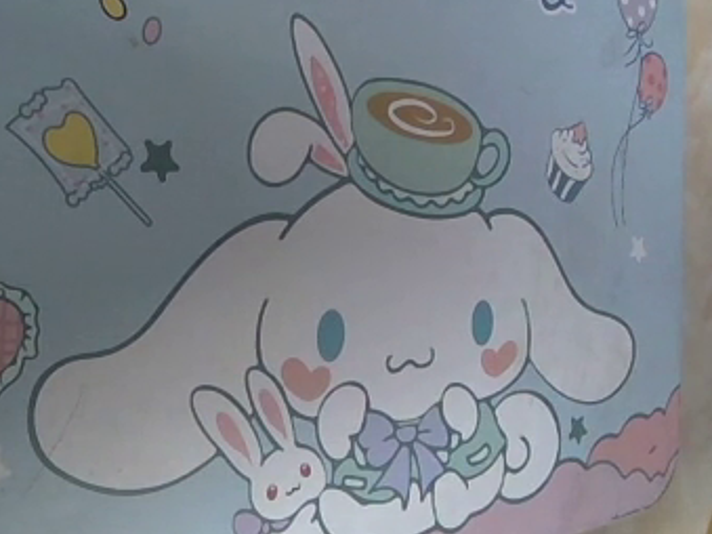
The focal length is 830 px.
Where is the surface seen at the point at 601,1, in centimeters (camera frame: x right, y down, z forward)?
(5.1, -5.6, 17.5)

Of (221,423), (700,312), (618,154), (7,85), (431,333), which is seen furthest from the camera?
(700,312)

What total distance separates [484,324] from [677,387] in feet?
0.221

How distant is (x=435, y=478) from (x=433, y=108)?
66 millimetres

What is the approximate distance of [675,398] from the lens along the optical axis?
19.8 cm

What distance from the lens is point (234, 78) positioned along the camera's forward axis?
12.1cm

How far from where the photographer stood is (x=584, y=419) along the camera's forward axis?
177mm

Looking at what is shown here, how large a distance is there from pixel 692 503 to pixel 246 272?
0.935 ft

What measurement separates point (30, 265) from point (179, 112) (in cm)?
3.0

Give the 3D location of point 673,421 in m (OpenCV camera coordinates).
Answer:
(0.073, 0.035, 0.198)

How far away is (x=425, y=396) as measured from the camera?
0.488ft

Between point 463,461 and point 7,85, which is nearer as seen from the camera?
point 7,85

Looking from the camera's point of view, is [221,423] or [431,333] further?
[431,333]

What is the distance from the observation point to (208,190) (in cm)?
11.9

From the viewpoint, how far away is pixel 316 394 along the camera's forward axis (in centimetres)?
13.3

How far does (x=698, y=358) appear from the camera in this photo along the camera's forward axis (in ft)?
1.135

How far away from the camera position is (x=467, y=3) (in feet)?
0.494

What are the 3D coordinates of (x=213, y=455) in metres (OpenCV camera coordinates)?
(-0.021, 0.028, 0.122)

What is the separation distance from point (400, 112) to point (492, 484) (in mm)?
72

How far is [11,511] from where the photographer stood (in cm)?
10.4

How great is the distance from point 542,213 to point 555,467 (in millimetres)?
52

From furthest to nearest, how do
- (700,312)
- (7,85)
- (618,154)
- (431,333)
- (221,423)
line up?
(700,312)
(618,154)
(431,333)
(221,423)
(7,85)
